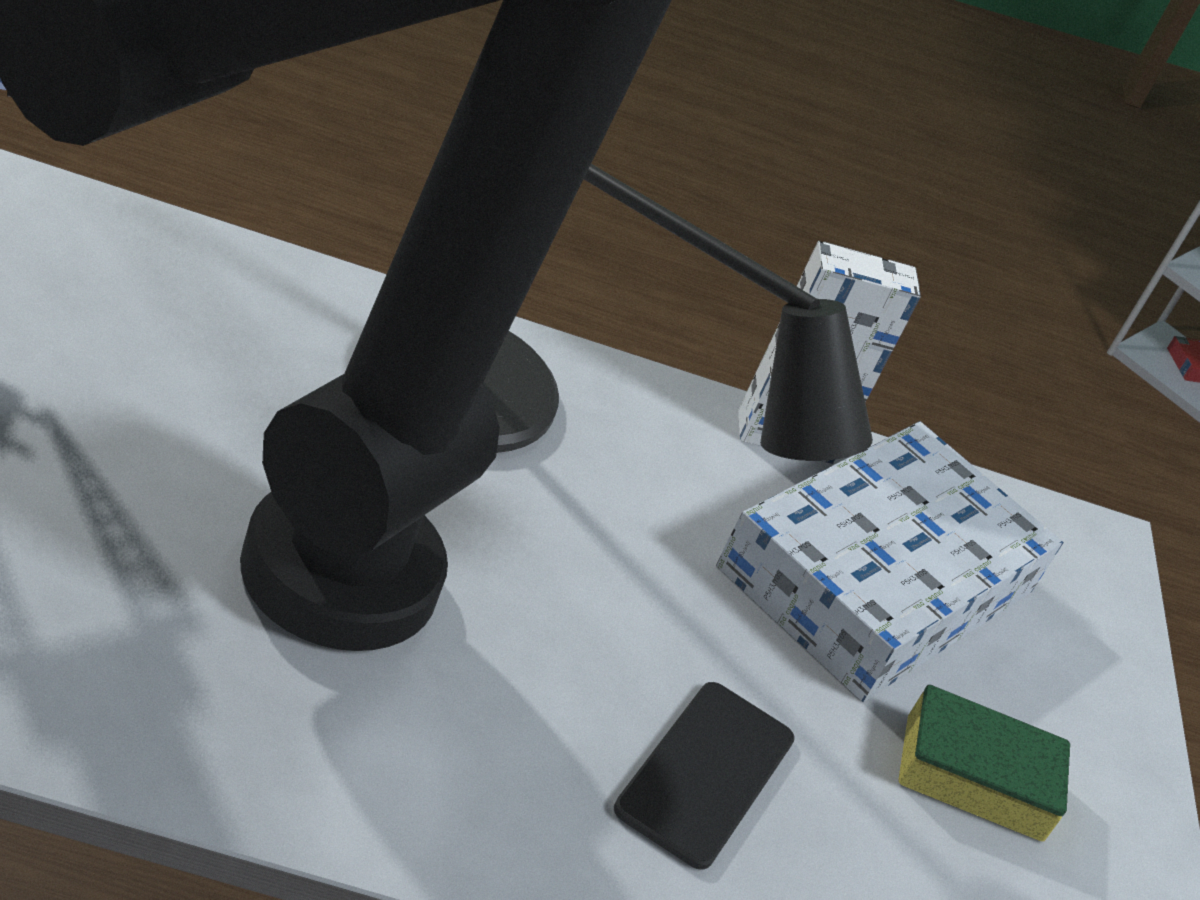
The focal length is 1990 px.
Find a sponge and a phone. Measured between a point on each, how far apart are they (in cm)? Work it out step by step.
Sponge: at (986, 763), depth ≈ 135.3 cm
Phone: at (704, 775), depth ≈ 130.3 cm
Gap in the image plane ≈ 19.4 cm
Depth gap = 135.3 - 130.3 = 5.0 cm
Total distance = sqrt(gap in the image plane^2 + depth gap^2) = sqrt(19.4^2 + 5.0^2) = 20.0 cm
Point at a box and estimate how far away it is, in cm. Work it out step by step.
Position in the image: (887, 557)
Edge pixels: (808, 478), (972, 630)
Span in the image = sqrt((972 - 808)^2 + (630 - 478)^2) = 224 px
Actual span ≈ 16.6 cm
Distance = focal length * actual span / span in the image = 1990 * 16.6 / 224 = 147.5 cm
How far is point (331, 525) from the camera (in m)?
1.238
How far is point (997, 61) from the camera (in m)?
4.109
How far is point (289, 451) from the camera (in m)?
1.232
